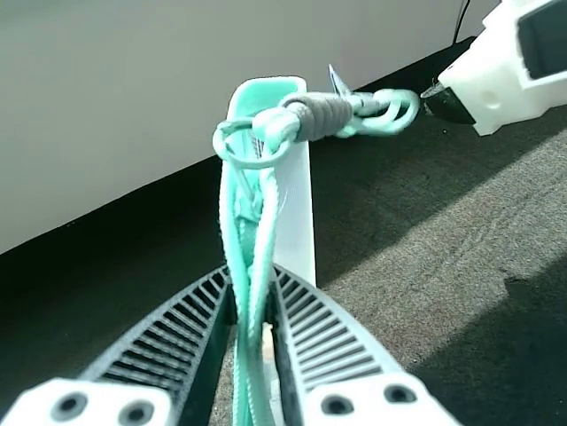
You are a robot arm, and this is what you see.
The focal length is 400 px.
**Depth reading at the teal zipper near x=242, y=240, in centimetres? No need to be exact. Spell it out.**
Thirteen centimetres.

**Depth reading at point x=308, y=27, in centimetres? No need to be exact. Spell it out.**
Forty-nine centimetres.

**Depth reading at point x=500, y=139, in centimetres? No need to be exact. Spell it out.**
Forty-eight centimetres.

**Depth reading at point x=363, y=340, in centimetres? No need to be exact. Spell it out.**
Nine centimetres.

